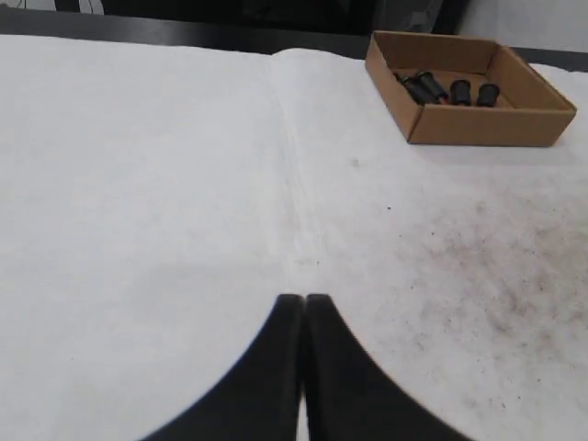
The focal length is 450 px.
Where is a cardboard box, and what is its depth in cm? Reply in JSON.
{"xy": [531, 114], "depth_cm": 40.2}
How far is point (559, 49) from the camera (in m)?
1.020
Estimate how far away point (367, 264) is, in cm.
29.3
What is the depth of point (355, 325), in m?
0.257
